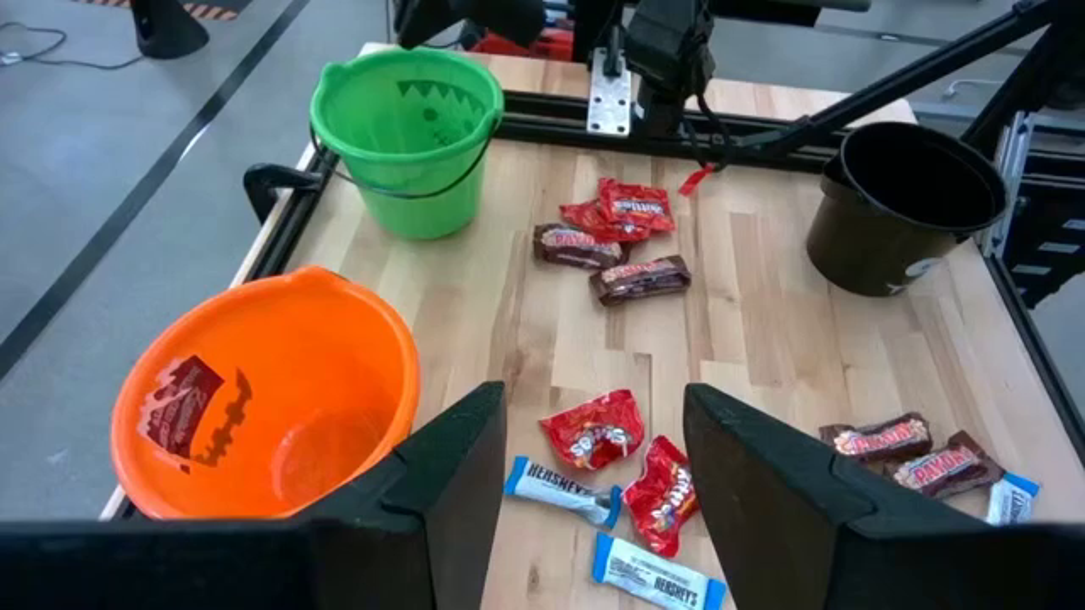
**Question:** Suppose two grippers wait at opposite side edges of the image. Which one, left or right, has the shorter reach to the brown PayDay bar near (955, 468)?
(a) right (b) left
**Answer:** a

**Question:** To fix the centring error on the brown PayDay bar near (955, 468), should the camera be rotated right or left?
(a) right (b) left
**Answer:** a

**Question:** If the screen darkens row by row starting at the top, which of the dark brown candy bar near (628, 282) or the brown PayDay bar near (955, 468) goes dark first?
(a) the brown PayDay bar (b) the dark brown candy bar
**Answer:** b

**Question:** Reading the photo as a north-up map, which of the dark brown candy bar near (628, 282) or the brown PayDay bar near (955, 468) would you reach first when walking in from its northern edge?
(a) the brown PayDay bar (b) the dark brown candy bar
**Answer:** b

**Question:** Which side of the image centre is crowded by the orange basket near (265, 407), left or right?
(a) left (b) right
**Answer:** a

